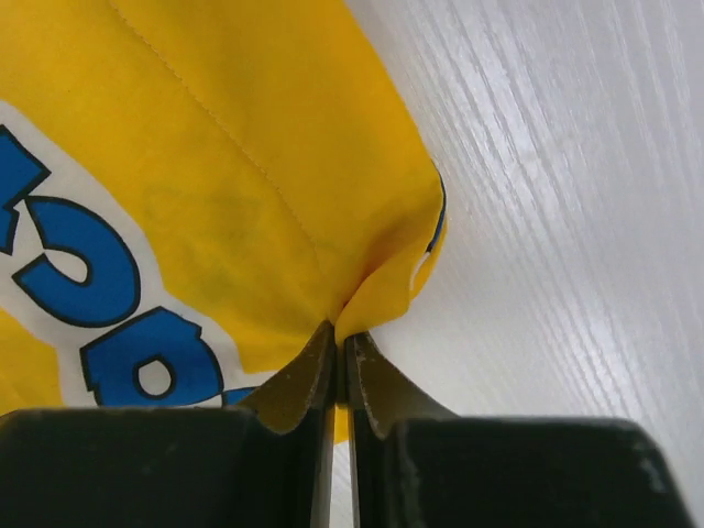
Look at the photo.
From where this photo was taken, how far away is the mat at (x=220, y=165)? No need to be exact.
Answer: 12 cm
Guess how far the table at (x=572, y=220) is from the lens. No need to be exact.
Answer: 13 cm
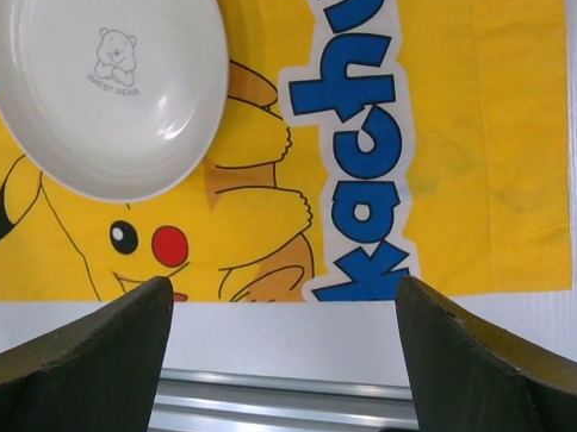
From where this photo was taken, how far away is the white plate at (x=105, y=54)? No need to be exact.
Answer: 34 cm
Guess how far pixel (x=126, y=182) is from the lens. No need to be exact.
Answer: 35 cm
